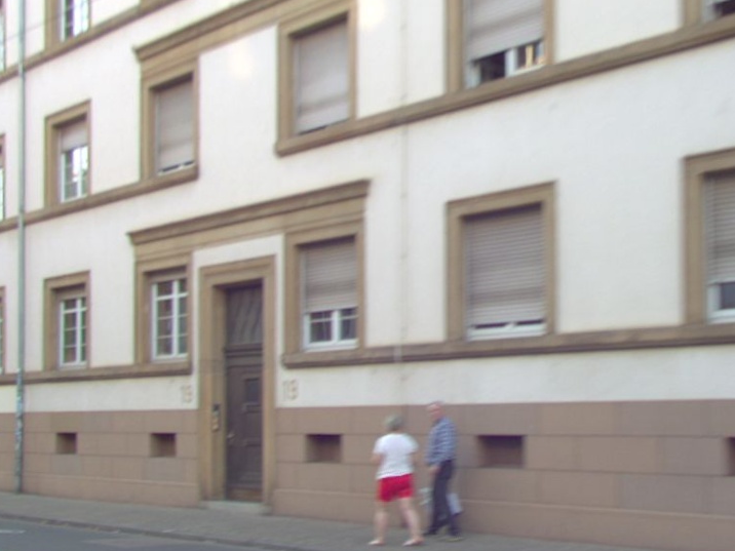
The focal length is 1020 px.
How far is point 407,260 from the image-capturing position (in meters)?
14.1

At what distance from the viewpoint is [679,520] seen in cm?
1071

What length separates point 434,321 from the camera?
13655mm

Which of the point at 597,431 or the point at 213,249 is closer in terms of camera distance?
the point at 597,431

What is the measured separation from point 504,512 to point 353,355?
333cm

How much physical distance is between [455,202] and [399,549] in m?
4.52

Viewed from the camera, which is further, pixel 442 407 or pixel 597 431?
pixel 442 407

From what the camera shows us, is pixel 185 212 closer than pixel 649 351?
No

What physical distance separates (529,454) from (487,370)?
45.6 inches

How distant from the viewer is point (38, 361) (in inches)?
841

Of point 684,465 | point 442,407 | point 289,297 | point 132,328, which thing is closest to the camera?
point 684,465

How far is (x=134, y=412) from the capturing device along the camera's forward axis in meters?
18.7

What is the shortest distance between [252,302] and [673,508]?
8.77 metres

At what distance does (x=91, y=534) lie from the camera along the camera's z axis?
49.0ft

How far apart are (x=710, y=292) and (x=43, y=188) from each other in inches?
590

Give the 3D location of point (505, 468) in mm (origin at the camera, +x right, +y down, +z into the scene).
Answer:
(1764, 2377, 12707)

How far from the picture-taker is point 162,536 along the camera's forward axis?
46.7 ft

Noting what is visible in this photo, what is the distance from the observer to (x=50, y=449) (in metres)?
20.7

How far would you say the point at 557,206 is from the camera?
1236cm

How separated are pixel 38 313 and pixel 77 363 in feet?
5.20

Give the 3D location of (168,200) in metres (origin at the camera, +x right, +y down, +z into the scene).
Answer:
(-3.40, -1.22, 18.49)

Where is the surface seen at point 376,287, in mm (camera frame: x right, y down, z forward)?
(151, 177, 14514)

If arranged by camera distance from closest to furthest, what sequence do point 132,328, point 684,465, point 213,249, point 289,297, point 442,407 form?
point 684,465 < point 442,407 < point 289,297 < point 213,249 < point 132,328
